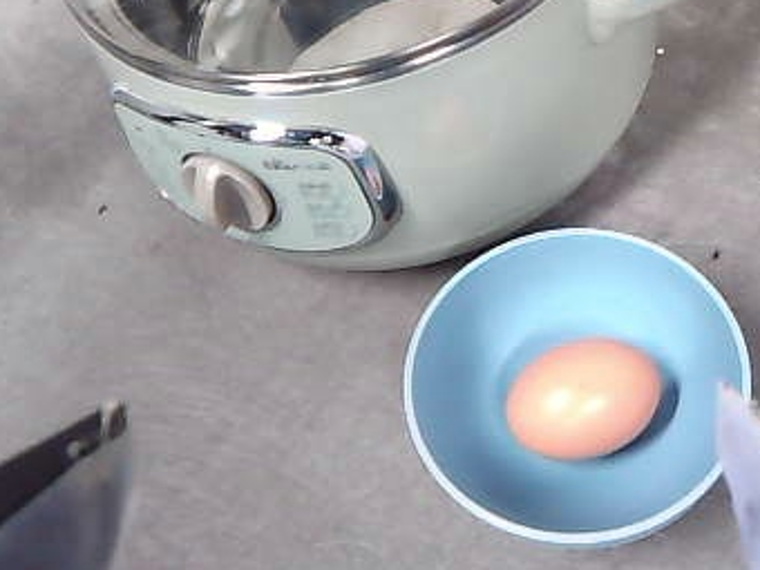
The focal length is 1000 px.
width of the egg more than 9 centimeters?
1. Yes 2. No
2
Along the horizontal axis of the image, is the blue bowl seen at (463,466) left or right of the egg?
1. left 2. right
1
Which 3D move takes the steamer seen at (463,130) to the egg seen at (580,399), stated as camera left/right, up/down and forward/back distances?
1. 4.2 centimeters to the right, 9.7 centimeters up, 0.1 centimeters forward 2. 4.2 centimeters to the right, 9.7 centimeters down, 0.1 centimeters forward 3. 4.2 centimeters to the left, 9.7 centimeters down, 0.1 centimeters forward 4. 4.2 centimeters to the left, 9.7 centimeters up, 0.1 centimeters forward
2
